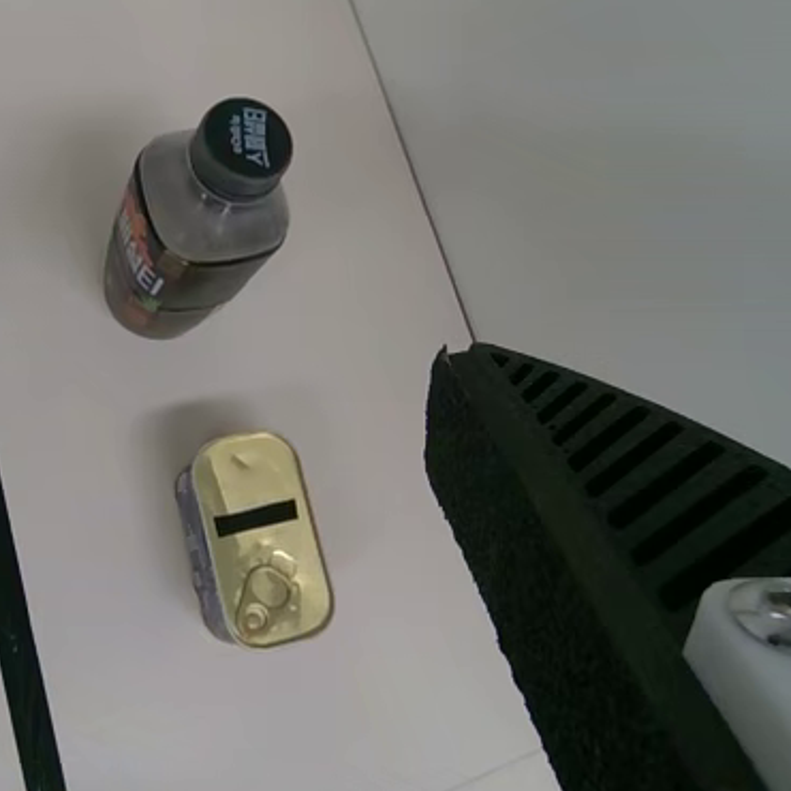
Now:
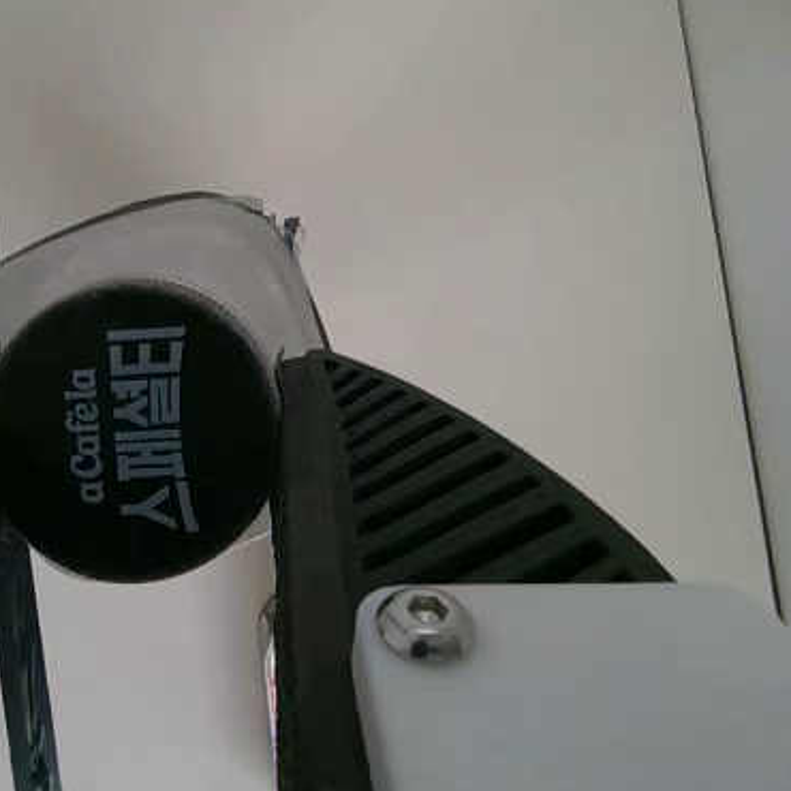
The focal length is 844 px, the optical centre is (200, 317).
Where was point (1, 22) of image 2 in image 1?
out of view
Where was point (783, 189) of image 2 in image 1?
[460, 180]
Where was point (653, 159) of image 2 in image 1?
[385, 178]
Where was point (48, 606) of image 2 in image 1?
[14, 489]
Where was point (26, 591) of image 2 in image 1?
out of view
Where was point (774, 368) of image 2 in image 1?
[479, 293]
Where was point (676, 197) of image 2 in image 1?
[403, 200]
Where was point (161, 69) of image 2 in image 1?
[66, 121]
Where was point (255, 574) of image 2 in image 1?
[168, 453]
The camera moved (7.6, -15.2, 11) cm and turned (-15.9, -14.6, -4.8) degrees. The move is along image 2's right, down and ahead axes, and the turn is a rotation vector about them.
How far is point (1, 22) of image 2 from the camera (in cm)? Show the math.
Match in image 1: out of view, so can't triangulate
Estimated depth ~ 34.6 cm
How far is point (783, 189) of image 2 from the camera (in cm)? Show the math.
Match in image 1: (460, 180)
Lens distortion: too large to triangulate
Estimated depth ~ 32.0 cm
